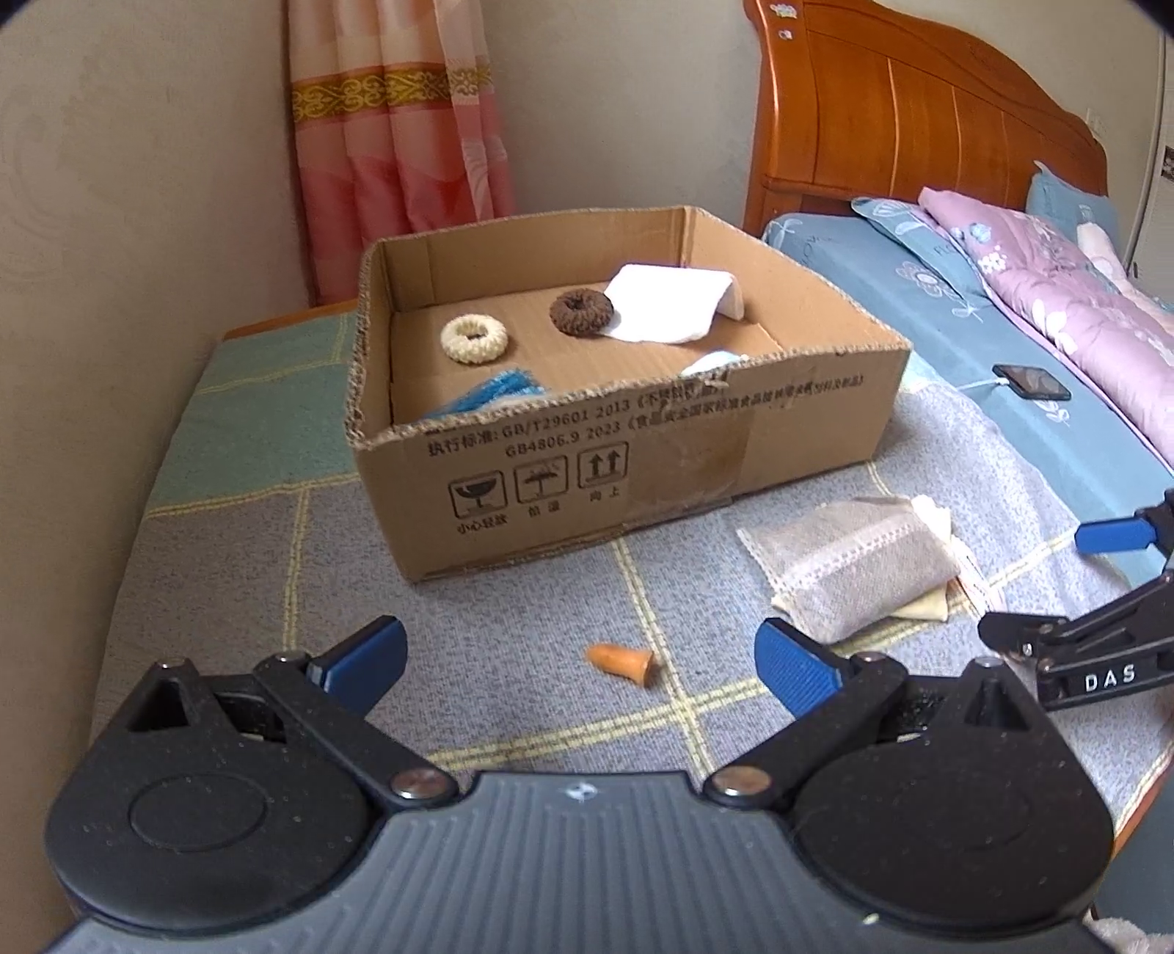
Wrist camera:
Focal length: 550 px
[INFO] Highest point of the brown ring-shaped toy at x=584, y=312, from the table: 3 cm
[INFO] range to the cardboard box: 20 cm
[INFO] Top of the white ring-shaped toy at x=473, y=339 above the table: 3 cm
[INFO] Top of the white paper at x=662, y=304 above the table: 5 cm
